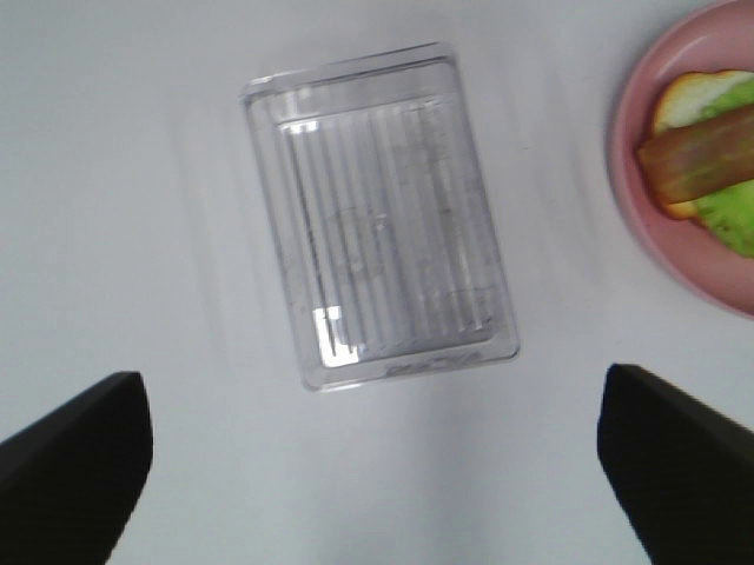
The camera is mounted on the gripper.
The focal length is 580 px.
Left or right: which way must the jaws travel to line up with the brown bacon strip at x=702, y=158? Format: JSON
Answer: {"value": "right"}
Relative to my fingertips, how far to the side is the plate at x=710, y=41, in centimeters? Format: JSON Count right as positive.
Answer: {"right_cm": 22.2}
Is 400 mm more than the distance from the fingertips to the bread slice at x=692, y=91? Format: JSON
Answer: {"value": true}
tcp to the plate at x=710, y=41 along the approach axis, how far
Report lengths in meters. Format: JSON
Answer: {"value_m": 0.300}
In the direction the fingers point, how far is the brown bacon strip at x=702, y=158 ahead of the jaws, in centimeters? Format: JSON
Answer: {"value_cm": 24.4}
